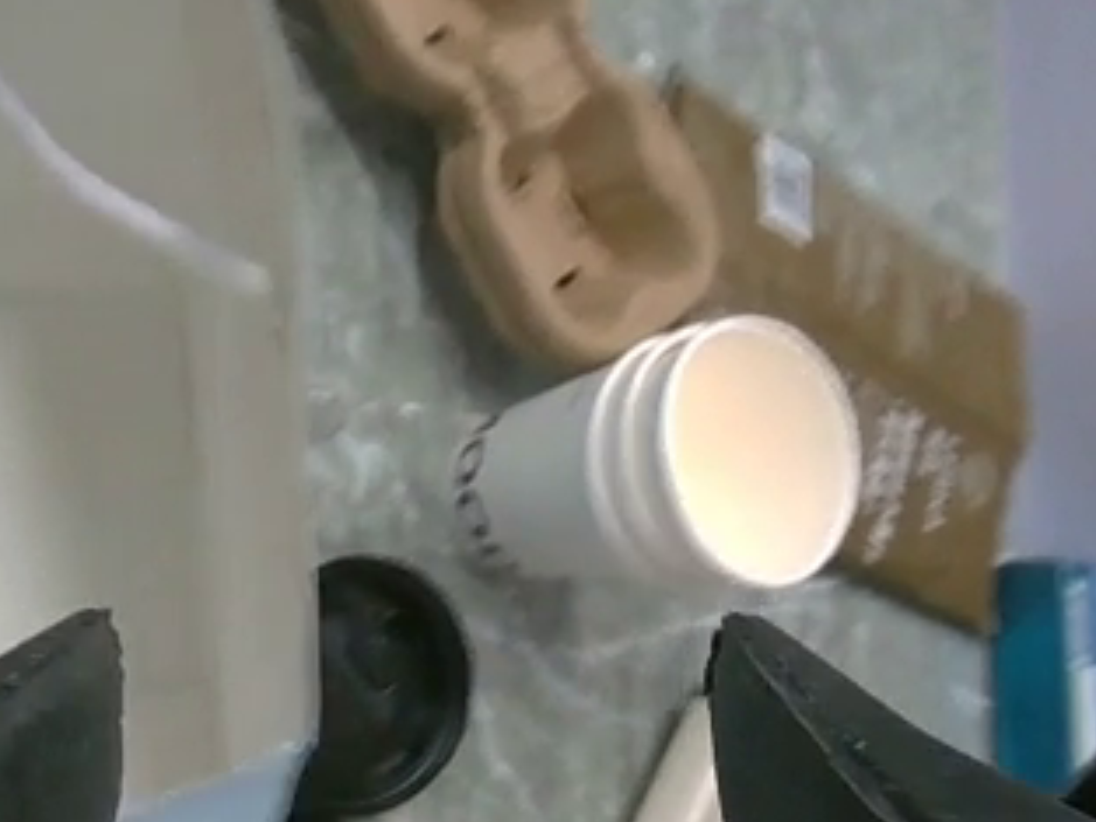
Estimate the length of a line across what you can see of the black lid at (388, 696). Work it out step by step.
Physical size ≈ 9.0 cm
Opposite edges: (376, 812), (402, 565)
Apparent size = sqrt((402 - 376)^2 + (812 - 565)^2) = 248 px
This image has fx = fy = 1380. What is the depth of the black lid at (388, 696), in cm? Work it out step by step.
Depth = focal length * physical size / apparent size = 1380 * 9.0 / 248 = 50.1 cm
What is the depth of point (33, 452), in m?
0.439
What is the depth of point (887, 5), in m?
0.747
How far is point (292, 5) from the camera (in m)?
0.531
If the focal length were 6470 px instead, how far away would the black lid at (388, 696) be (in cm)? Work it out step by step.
Depth = focal length * physical size / apparent size = 6470 * 9.0 / 248 = 234.8 cm
